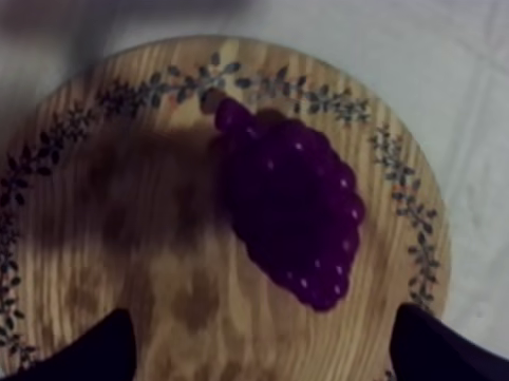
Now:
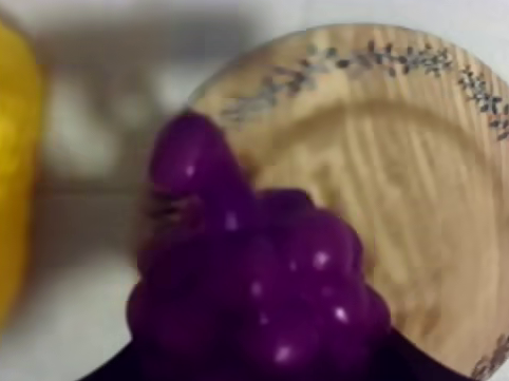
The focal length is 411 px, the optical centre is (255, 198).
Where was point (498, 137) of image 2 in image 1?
[398, 211]
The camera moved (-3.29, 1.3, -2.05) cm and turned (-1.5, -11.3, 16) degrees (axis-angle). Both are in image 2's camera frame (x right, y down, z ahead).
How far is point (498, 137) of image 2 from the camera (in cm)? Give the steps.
In image 1: (398, 211)
Lens distortion: too large to triangulate
Depth by eye: about 23.9 cm
